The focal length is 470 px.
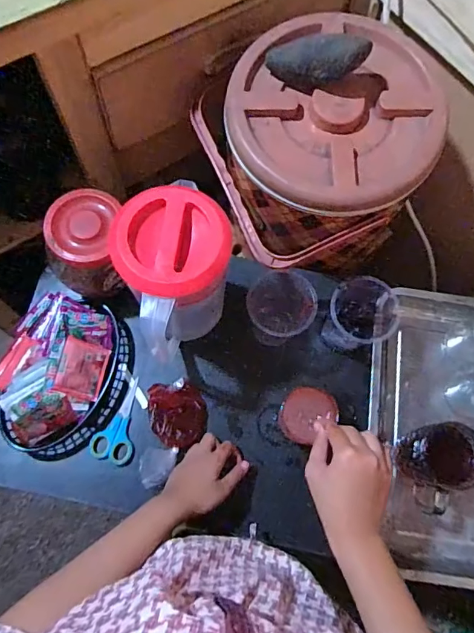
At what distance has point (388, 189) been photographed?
1.812 feet

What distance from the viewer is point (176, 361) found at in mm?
678

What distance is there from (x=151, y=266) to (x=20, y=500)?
1.092m

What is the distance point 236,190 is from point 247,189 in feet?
0.099

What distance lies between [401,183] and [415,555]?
1.593 feet

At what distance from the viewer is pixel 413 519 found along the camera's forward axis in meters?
0.638

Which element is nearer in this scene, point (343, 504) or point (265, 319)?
point (343, 504)

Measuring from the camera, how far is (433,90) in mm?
574

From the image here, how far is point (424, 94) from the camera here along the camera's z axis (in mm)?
575

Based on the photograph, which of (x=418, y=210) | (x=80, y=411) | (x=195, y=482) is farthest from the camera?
(x=418, y=210)

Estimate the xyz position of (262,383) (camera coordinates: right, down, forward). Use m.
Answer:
(0.038, 0.098, 0.684)

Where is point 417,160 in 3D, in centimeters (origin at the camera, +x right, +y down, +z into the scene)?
(21.6, -18.7, 55.8)

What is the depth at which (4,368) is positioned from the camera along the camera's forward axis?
24.24 inches

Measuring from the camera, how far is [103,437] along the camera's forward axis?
64.1 cm

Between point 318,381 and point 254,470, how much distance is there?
0.505 feet

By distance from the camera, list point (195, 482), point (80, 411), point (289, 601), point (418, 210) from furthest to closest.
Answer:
point (418, 210) > point (80, 411) > point (195, 482) > point (289, 601)

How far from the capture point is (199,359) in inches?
26.71

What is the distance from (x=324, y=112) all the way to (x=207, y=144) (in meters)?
0.174

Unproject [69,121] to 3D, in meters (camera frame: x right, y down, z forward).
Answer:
(-0.225, -0.262, 0.628)

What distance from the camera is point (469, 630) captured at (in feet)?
4.194

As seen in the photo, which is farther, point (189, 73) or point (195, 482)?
point (189, 73)

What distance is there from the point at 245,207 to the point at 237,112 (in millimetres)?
122

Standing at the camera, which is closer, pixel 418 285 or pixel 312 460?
pixel 312 460
